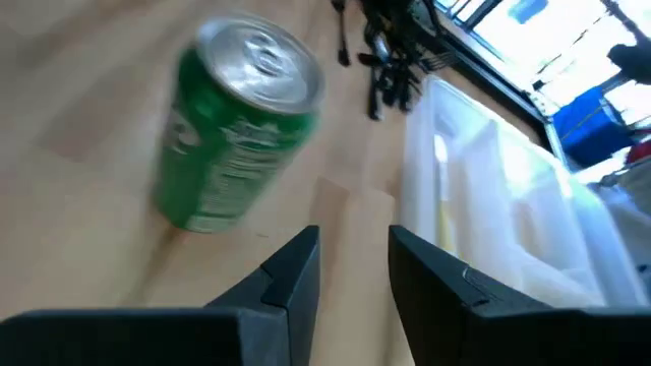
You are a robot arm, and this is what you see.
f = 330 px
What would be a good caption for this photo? A gripper's view of a green drink can and a divided plastic container on a wooden surface.
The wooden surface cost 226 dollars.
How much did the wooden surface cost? 226 dollars
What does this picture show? A black gripper points toward a wooden surface with a green can on the left, a pale plastic container on the right and dark items behind them.
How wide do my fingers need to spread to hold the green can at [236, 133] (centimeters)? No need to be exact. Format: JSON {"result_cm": 6}
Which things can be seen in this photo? A green can, a translucent white container with compartments, a cluster of dark objects, something blue in the background and two black gripper fingers.
